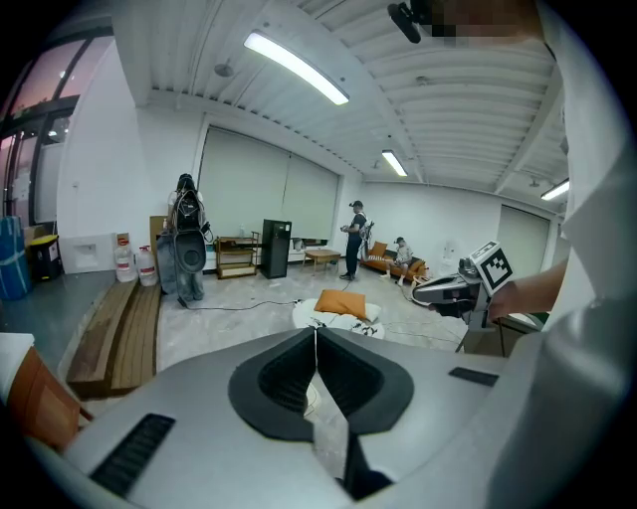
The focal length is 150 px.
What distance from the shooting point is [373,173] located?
4.211 metres

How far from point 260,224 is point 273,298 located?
1.609m

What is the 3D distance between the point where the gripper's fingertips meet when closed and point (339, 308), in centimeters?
148.5

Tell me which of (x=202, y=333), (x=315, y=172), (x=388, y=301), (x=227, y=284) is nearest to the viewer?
(x=202, y=333)

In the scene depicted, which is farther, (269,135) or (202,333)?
(269,135)

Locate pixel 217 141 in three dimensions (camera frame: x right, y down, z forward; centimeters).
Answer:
(-166.5, -195.4, 191.8)

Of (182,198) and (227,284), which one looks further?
(227,284)

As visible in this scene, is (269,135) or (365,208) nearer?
(269,135)

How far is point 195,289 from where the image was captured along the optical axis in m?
1.556

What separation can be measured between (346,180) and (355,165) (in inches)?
20.32

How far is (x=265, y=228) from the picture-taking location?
2.582 meters

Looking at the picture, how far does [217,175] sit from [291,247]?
2.089 metres

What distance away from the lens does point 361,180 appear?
4580 mm

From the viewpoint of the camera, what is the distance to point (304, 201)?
3.514 m

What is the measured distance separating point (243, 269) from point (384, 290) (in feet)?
9.053

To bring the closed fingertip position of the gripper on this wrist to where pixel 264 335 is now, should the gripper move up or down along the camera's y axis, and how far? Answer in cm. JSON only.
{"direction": "down", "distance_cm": 73.5}

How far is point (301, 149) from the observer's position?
284.6 cm

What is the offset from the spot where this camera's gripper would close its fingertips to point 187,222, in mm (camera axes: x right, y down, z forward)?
(-1335, -407, 1158)

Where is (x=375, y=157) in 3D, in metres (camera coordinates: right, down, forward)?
(1.464, -2.399, 3.123)

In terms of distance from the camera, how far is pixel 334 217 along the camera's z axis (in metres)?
4.310

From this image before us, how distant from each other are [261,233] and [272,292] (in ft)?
4.444

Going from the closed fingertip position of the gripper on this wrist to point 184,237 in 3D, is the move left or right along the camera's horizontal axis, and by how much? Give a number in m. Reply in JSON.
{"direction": "left", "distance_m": 1.359}

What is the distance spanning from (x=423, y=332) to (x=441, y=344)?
287 mm

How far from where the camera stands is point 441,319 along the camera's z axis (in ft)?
6.400

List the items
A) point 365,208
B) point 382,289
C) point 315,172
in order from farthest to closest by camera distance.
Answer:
point 365,208
point 315,172
point 382,289

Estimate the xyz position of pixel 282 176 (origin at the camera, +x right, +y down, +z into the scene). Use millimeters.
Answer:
(-711, -1712, 2962)

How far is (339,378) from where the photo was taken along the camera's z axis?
0.084 metres
